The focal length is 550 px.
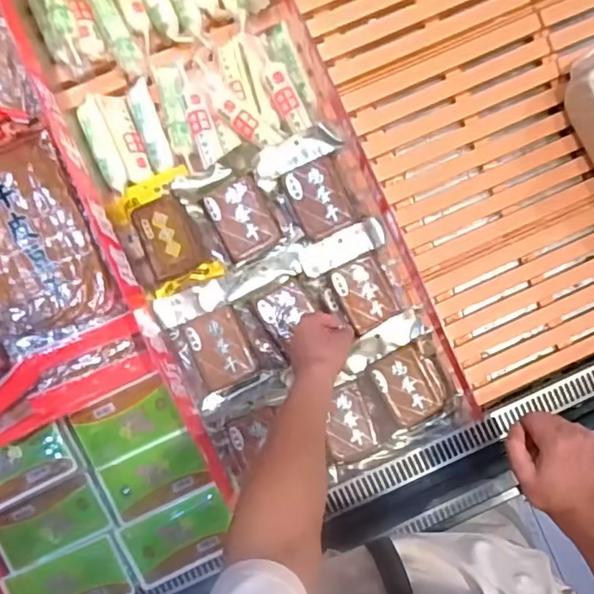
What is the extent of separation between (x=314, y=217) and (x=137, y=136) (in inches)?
10.50

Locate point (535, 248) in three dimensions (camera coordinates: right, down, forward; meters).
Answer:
(0.376, -0.068, 0.849)

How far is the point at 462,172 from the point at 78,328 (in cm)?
59.2

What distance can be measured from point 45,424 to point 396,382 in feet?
1.487

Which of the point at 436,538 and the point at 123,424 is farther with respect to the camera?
the point at 123,424

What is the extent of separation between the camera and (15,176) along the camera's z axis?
779mm

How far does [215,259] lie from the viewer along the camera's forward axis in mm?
819

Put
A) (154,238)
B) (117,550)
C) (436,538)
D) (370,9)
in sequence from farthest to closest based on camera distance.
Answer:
(370,9) > (154,238) > (117,550) > (436,538)

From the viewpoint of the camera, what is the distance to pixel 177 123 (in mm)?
875

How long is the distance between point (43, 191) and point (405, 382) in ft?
1.663

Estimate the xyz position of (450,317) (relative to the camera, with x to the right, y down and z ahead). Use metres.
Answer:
(0.240, 0.038, 0.840)

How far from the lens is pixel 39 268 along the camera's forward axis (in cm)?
77.3

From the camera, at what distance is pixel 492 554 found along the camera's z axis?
479 millimetres

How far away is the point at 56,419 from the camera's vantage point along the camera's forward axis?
75.0 centimetres

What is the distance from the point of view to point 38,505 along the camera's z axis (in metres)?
0.756

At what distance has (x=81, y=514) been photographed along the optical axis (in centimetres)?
74.7

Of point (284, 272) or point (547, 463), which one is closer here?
point (547, 463)

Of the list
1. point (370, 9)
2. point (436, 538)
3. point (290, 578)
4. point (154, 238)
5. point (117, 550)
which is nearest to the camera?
point (290, 578)

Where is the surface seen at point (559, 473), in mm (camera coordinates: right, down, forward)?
(269, 180, 508)

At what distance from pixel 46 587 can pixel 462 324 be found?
0.679m

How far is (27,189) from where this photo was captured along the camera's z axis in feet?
2.564

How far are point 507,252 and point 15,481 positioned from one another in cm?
75.5
